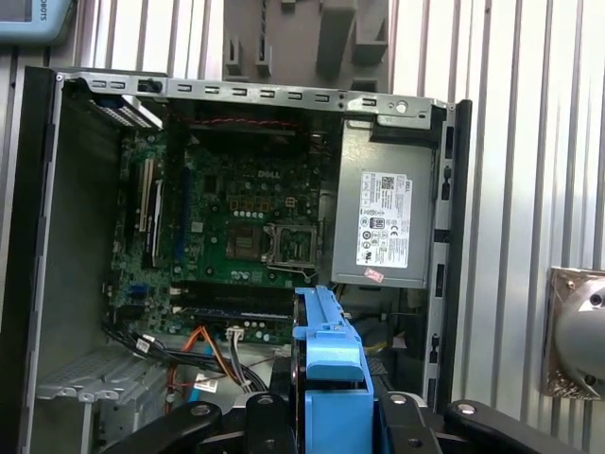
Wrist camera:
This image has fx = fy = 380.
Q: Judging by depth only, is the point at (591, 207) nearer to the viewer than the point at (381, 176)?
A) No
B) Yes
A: A
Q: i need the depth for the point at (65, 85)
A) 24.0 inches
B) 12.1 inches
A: B
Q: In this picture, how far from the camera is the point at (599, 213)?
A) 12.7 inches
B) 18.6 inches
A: B
